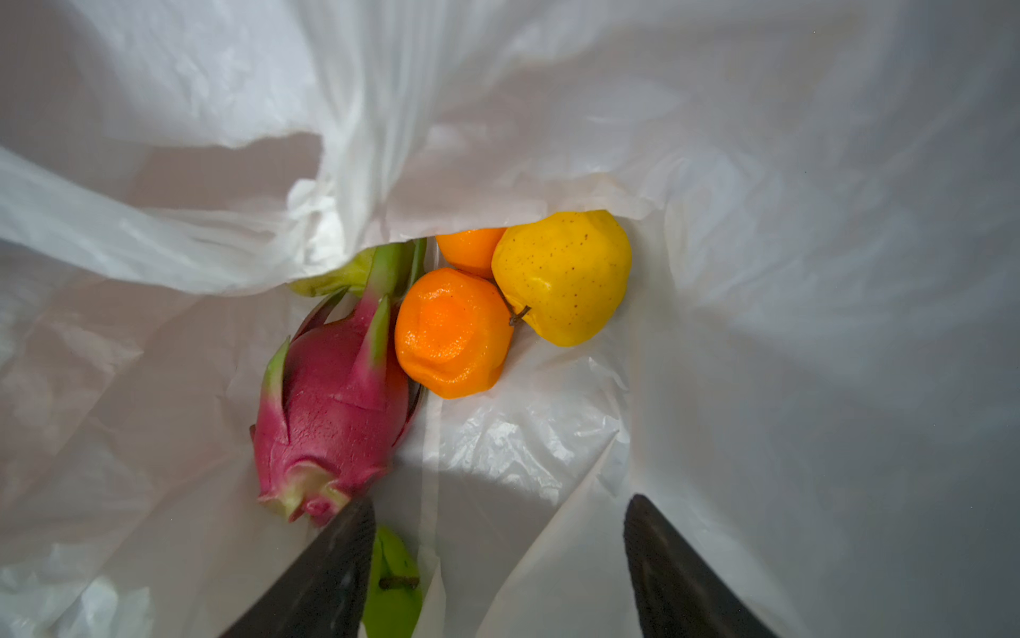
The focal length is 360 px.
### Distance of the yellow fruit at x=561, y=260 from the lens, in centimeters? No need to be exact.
17

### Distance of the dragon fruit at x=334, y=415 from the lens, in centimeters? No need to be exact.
19

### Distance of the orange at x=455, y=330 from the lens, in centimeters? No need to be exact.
20

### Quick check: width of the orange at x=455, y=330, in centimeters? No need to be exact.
7

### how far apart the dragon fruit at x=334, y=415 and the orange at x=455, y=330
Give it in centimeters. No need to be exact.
7

